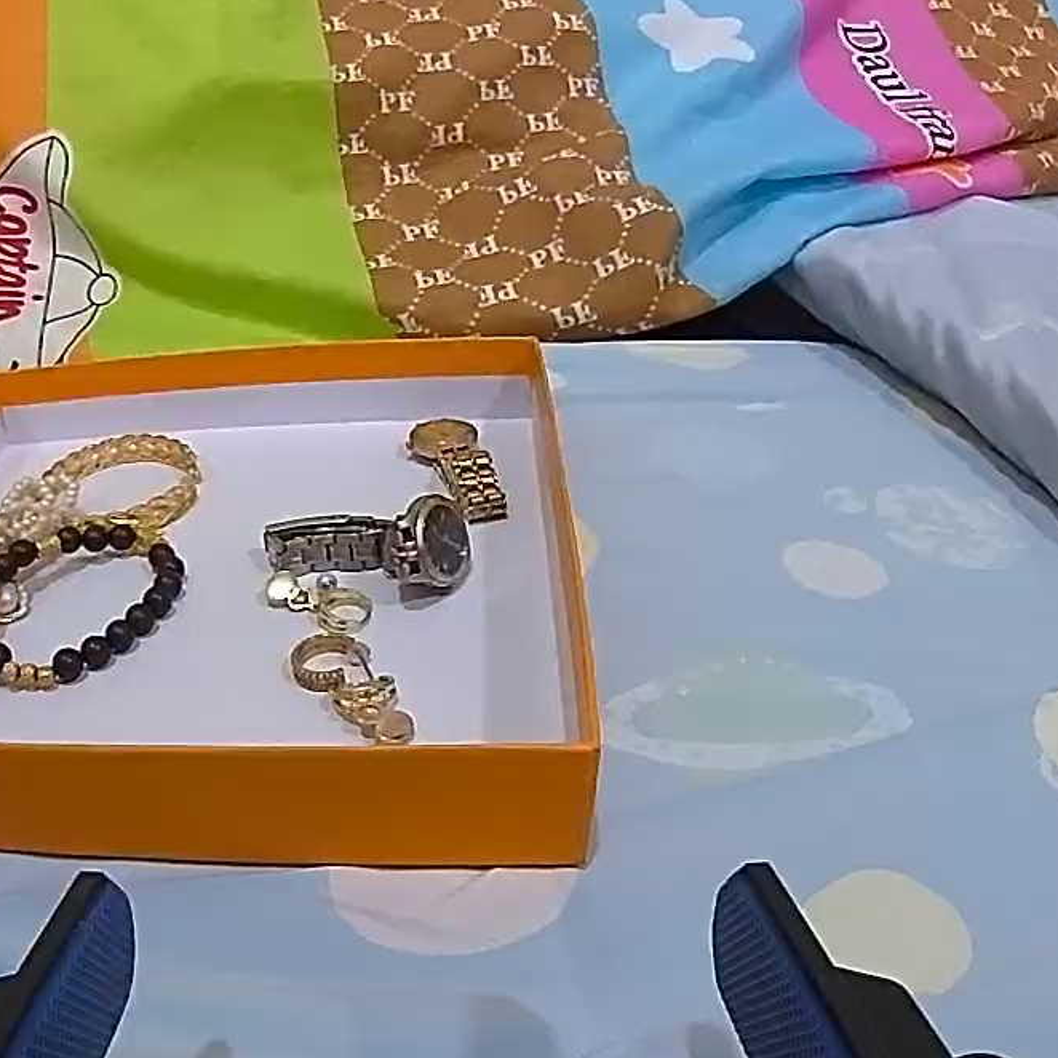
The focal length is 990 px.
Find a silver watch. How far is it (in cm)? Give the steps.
Position in the image: (421, 548)
Endpoints: (264, 542), (469, 542)
Span in the image = 469 - 264 = 205 px
Actual span: about 5.6 cm
Depth = focal length * actual span / span in the image = 990 * 5.6 / 205 = 27.0 cm
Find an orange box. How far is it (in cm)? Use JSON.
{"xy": [483, 656], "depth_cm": 23.8}
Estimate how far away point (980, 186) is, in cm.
45.4
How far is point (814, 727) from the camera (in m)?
0.209
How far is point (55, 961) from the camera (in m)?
0.092
